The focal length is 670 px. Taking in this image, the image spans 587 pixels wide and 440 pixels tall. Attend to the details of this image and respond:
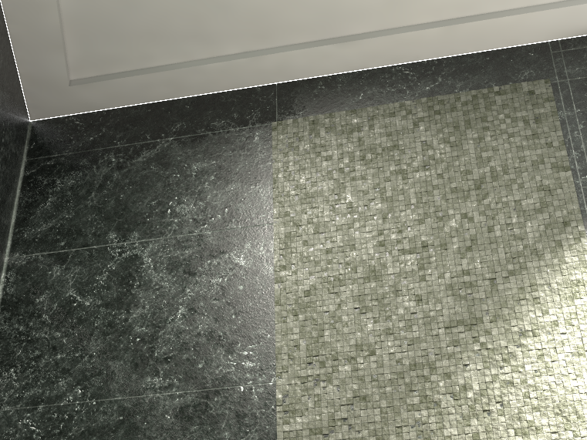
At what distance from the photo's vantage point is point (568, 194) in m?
2.15

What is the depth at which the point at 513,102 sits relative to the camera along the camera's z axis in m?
2.36

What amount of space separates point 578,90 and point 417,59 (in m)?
0.60

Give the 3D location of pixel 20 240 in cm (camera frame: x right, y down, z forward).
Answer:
(-101, 8, 267)

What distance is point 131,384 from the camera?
7.52ft

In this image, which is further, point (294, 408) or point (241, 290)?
point (241, 290)

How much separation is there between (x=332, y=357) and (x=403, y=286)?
327 mm

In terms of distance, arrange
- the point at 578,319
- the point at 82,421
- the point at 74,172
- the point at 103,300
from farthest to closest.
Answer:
the point at 74,172 → the point at 103,300 → the point at 82,421 → the point at 578,319

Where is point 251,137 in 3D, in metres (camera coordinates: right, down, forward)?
(-0.16, -0.31, 2.59)

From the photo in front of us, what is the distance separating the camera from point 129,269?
2.48 metres

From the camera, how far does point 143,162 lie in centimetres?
267

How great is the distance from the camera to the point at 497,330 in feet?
6.66

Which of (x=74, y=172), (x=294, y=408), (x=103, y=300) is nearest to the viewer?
(x=294, y=408)

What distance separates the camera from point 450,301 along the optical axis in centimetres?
211

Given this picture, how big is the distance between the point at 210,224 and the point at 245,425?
73cm

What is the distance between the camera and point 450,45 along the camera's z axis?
2.46 meters

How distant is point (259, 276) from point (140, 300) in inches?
16.9

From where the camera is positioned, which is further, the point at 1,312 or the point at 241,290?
the point at 1,312

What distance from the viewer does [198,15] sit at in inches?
94.2

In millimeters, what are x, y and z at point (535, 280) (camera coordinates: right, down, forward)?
(766, 191, 2063)

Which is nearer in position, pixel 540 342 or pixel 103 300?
pixel 540 342

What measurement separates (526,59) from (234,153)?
3.75ft

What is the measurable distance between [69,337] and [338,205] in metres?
1.04
